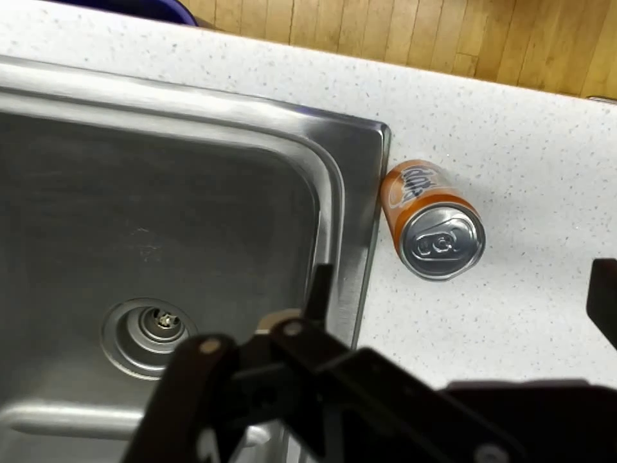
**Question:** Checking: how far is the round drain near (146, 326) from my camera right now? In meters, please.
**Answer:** Somewhere near 0.590 meters.

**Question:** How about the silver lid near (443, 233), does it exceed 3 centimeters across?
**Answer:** yep

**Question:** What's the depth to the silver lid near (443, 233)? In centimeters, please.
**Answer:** Estimated at 28.7 centimeters.

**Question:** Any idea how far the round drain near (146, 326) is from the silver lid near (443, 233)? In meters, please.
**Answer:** I get 0.461 meters.

